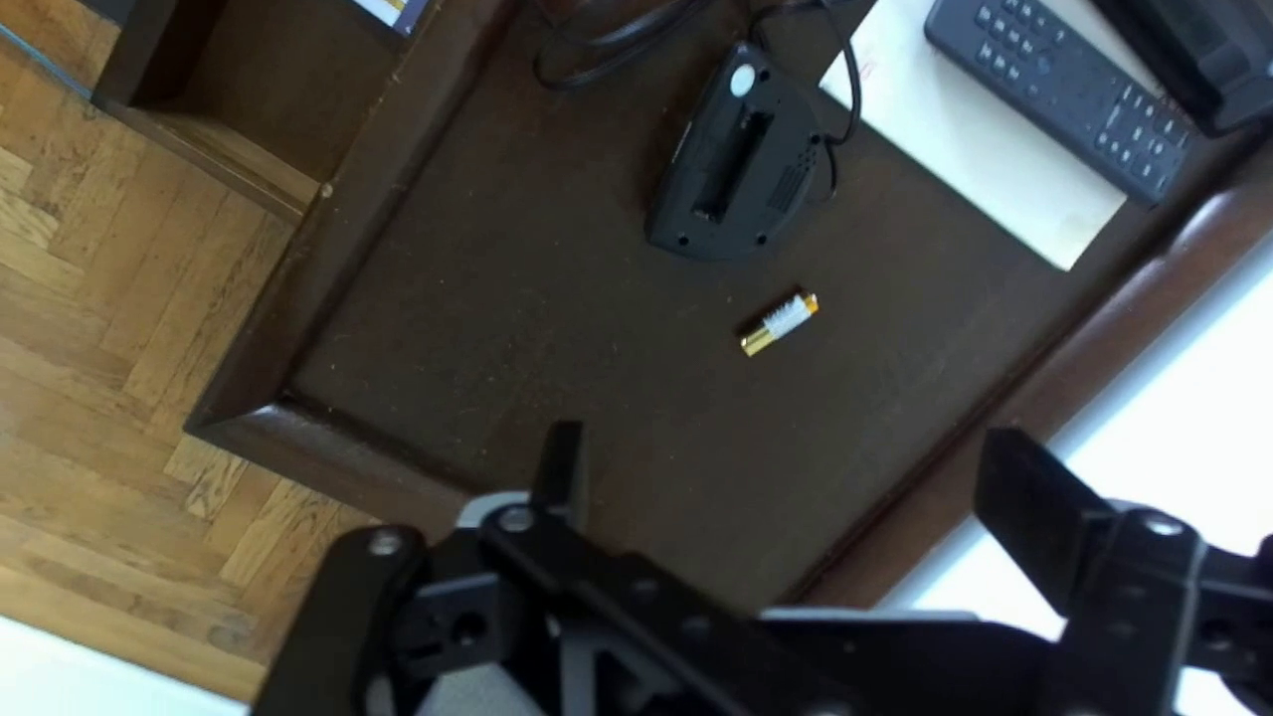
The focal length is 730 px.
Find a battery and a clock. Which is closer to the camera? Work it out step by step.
Battery: at (780, 325), depth ≈ 41.7 cm
Clock: at (736, 159), depth ≈ 34.5 cm
Depths: 34.5 < 41.7
Answer: clock
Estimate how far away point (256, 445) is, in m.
0.404
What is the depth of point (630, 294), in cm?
41.0
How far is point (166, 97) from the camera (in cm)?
50.2
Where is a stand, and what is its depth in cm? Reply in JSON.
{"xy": [477, 298], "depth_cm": 40.1}
